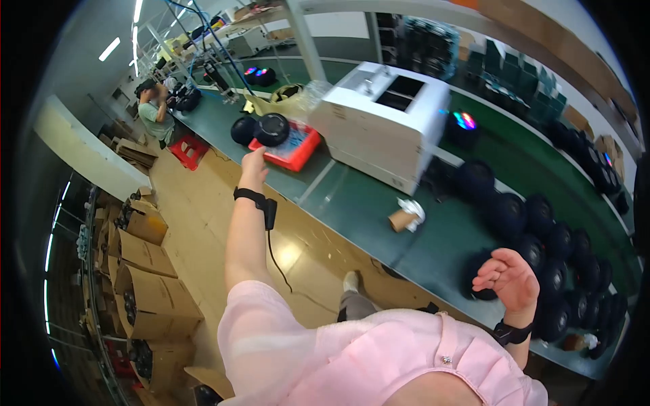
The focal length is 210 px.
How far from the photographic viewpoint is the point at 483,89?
2.291 feet

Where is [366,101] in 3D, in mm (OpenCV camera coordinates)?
(71, -228, 413)

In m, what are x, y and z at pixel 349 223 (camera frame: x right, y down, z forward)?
(0.045, 0.054, 0.604)

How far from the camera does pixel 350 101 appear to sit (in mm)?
418

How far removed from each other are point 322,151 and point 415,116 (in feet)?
1.396

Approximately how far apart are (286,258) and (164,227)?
1.740m

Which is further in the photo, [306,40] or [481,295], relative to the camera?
[306,40]

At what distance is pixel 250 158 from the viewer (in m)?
0.435

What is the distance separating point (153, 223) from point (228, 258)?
2.406m

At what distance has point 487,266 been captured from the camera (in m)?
0.223

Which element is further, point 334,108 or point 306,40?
point 306,40

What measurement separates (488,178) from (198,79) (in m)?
2.952

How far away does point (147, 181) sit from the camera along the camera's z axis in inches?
87.15

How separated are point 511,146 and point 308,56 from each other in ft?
2.603

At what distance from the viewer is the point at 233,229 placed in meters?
0.334

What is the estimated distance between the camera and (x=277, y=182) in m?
0.713

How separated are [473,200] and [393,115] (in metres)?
0.364

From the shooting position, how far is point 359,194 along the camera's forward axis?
61.4 centimetres

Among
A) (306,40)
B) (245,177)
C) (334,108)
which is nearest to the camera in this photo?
(245,177)

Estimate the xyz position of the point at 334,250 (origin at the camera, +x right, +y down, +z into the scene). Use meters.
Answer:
(-0.001, 0.296, 1.340)

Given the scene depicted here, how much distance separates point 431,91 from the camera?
0.387 meters

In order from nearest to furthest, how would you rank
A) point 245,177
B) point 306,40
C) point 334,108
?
1. point 245,177
2. point 334,108
3. point 306,40
